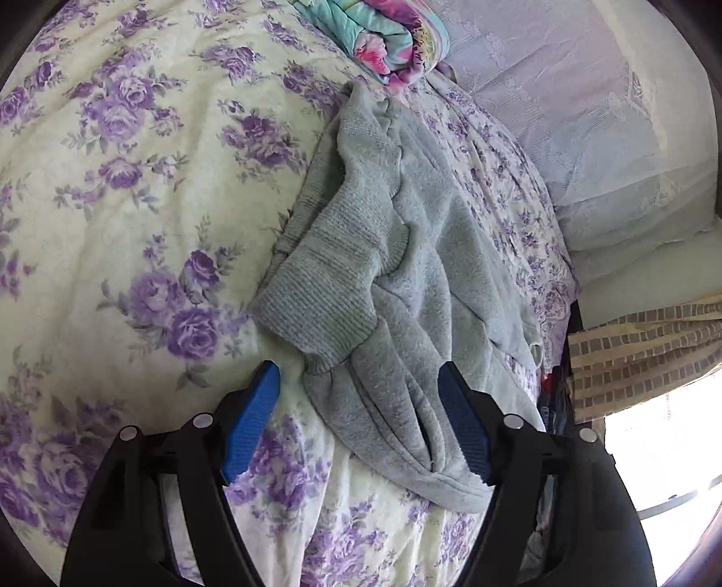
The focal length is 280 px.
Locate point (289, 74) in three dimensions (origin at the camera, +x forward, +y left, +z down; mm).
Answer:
(164, 54, -177)

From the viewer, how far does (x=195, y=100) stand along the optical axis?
0.338 feet

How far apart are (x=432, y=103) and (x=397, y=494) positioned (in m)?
0.633

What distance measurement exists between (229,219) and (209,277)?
29mm

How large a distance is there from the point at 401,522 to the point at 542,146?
2.897ft

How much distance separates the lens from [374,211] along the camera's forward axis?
145mm

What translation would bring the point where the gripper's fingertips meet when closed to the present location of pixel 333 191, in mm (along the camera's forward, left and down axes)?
(20, 14, -95)

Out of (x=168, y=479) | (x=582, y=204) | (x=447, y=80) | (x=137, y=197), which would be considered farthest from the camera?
(x=582, y=204)

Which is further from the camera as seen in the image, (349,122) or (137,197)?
(349,122)

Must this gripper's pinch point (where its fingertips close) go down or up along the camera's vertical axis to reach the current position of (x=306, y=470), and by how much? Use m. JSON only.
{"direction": "down", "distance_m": 0.044}

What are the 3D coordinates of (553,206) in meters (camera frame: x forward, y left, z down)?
(0.719, -0.653, -0.301)

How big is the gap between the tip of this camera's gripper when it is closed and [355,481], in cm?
7.0

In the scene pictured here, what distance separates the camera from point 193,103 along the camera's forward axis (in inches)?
4.02

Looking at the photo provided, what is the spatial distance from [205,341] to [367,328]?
2.62 inches

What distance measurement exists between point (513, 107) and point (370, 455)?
0.842 meters

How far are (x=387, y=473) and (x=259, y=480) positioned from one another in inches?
3.26

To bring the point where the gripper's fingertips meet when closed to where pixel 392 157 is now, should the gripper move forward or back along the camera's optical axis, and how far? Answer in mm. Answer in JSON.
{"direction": "forward", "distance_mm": 48}

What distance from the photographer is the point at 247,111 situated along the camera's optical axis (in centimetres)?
12.9

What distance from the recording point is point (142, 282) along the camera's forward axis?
3.03 inches

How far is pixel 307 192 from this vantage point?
144 mm

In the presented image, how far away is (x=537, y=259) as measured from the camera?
0.706 metres

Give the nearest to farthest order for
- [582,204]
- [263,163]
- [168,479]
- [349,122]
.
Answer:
1. [168,479]
2. [263,163]
3. [349,122]
4. [582,204]

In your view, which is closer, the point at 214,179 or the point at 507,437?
the point at 507,437

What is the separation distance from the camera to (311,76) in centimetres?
18.2

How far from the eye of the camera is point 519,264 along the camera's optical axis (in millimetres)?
668

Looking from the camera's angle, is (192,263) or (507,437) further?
(192,263)

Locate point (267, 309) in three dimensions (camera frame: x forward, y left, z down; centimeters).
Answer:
(10.7, 3.6, 0.5)
